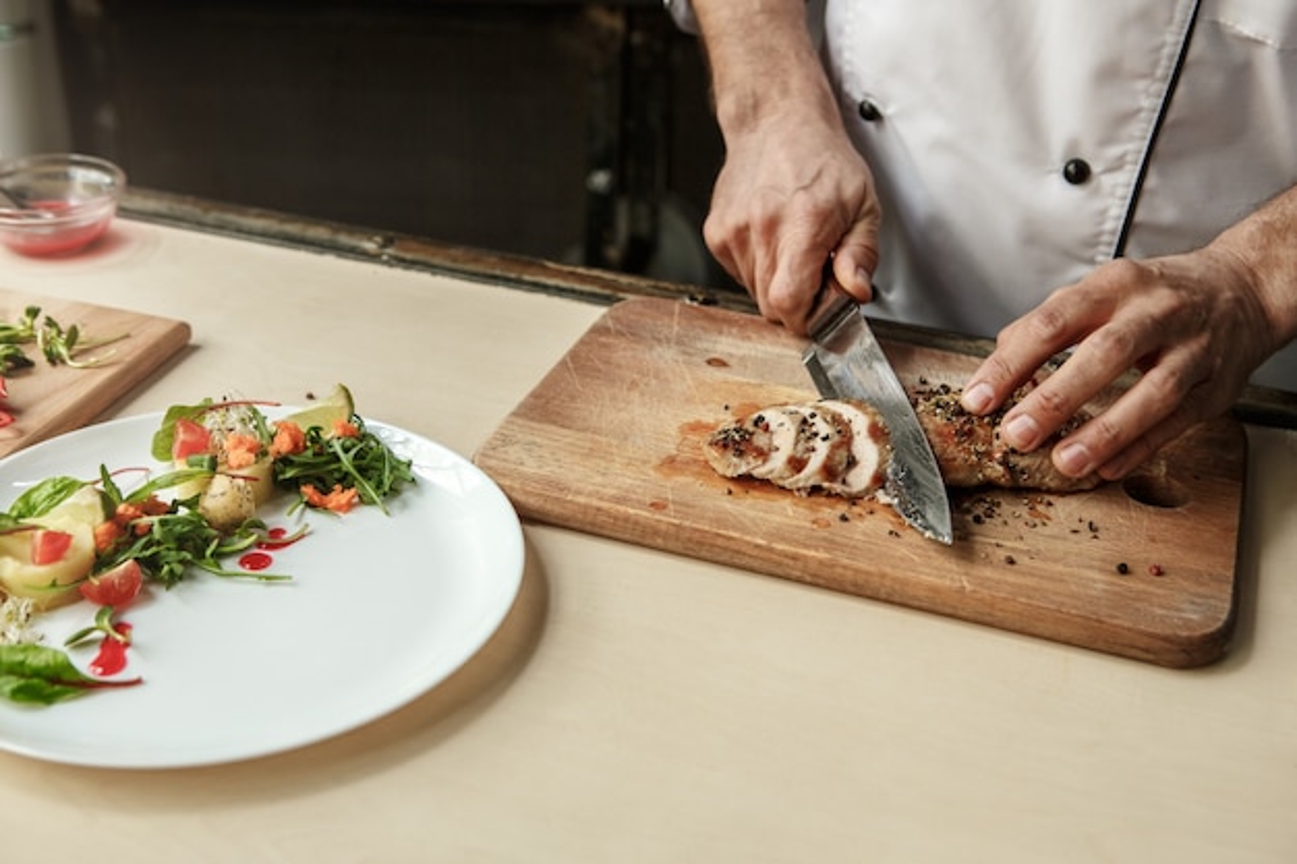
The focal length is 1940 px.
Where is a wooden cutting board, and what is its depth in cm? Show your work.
Position in the image: (867, 548)
Edge pixels: (519, 405), (1233, 585)
Apparent size = sqrt((1233 - 519)**2 + (585 - 405)**2) = 736 px
Real size ~ 35.7 cm
Depth = focal length * real size / apparent size = 1940 * 35.7 / 736 = 94.1 cm
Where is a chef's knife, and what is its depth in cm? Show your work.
Position in the image: (881, 388)
Edge pixels: (827, 291), (949, 541)
Apparent size = sqrt((949 - 827)**2 + (541 - 291)**2) = 278 px
Real size ~ 14.7 cm
Depth = focal length * real size / apparent size = 1940 * 14.7 / 278 = 102.6 cm
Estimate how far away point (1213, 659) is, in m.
0.88
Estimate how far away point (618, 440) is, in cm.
98.1
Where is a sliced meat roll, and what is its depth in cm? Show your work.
Position in the image: (804, 448)
Edge pixels: (705, 444), (887, 450)
Apparent size = sqrt((887 - 705)**2 + (450 - 444)**2) = 182 px
Real size ~ 9.0 cm
Depth = focal length * real size / apparent size = 1940 * 9.0 / 182 = 95.9 cm
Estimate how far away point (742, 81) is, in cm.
119.4
